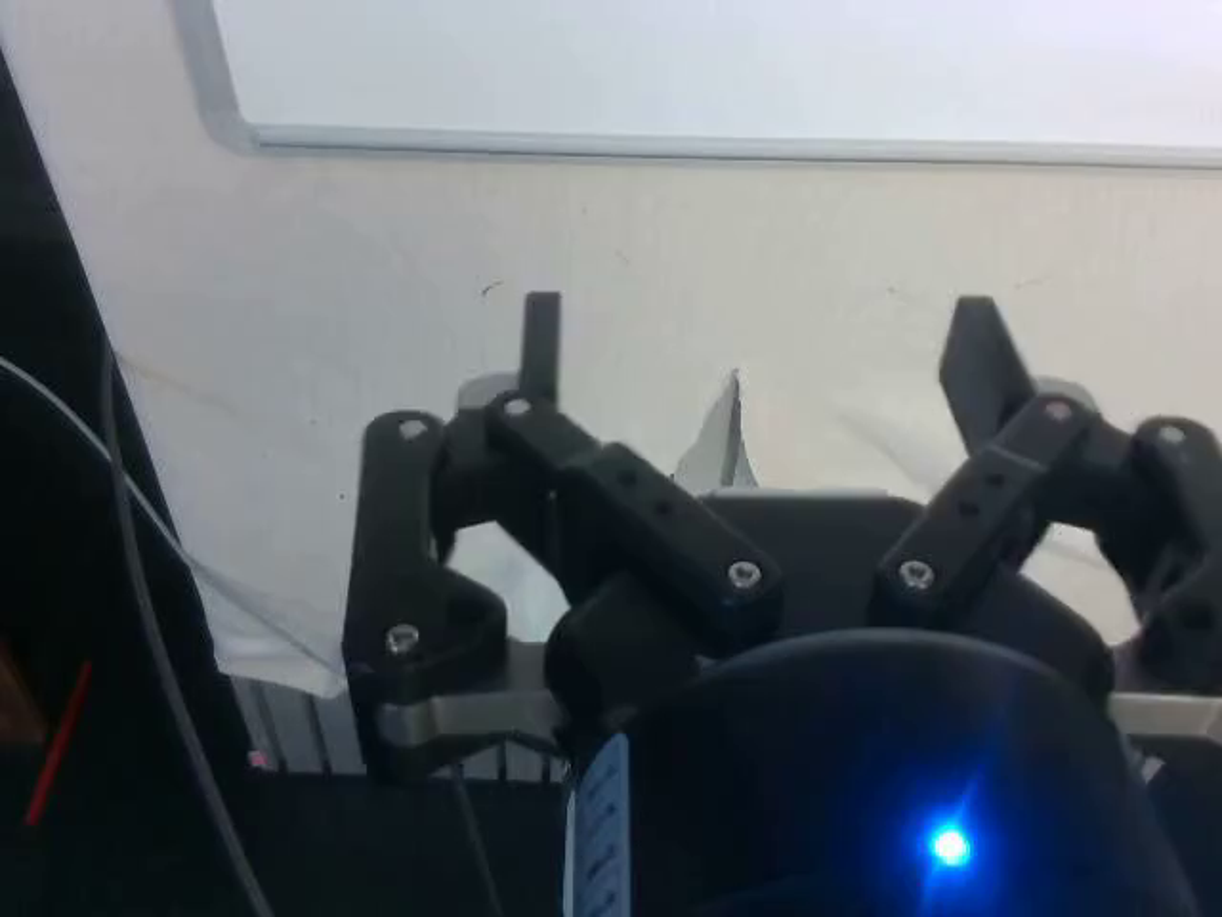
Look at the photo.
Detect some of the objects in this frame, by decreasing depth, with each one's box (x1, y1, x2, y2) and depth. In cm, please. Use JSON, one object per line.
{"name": "red stick", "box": [25, 661, 92, 827], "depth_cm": 109.3}
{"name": "whiteboard", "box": [214, 0, 1222, 164], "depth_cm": 54.3}

